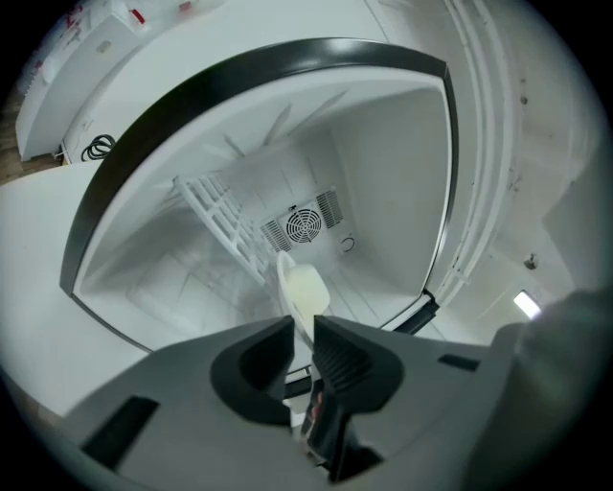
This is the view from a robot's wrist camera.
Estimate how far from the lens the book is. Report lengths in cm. This photo doesn't show any book.
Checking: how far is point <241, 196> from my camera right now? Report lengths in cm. Looks like 24.6 cm.
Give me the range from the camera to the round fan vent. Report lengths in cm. It's 31.3 cm away.
